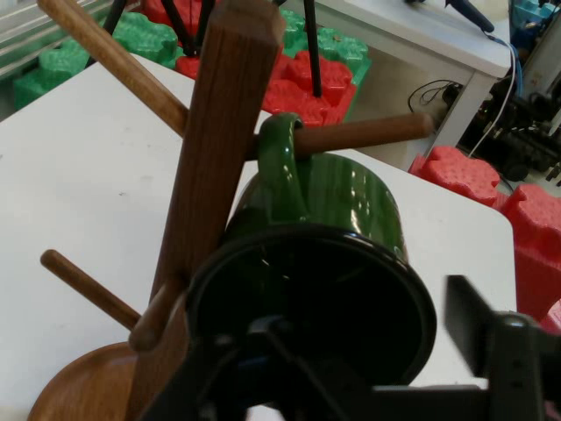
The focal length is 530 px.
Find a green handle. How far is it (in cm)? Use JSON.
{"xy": [275, 161], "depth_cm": 18.2}
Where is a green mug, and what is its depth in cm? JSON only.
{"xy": [312, 253], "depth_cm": 23.0}
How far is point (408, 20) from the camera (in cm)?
119.8
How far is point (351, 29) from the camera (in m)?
1.203
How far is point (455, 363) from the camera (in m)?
0.509
